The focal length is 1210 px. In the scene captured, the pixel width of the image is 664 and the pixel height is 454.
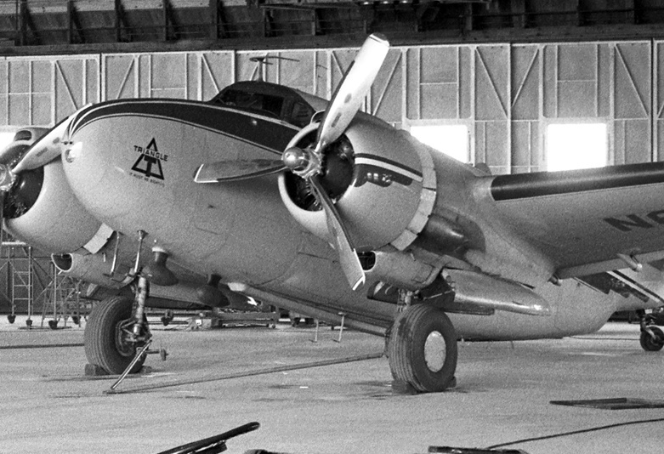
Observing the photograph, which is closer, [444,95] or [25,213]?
[25,213]

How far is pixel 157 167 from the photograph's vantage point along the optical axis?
584 inches

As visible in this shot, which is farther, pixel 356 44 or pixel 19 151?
pixel 356 44

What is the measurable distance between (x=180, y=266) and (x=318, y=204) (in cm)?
377

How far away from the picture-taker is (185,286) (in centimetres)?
1844

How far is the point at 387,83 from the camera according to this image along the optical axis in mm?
36577

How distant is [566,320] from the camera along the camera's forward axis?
20.6 m

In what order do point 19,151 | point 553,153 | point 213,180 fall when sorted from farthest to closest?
point 553,153
point 19,151
point 213,180

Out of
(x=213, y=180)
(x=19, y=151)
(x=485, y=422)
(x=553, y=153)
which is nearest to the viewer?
(x=485, y=422)

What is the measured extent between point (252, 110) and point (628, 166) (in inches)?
193

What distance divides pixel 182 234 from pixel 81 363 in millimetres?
6155

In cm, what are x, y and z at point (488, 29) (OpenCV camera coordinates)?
(475, -603, 3644)

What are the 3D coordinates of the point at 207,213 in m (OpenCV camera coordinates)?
(-1.55, -0.17, 15.28)

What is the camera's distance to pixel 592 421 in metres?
12.4

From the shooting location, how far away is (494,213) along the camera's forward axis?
15.3m

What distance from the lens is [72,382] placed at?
16971 millimetres

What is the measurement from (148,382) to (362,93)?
585 cm

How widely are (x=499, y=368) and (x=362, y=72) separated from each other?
7856 mm

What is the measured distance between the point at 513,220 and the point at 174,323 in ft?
68.5

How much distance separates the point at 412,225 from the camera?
47.0 ft

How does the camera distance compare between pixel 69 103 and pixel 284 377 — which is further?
pixel 69 103

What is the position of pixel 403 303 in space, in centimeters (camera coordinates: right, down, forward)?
(95, 102, 1601)

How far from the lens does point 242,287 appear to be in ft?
55.5
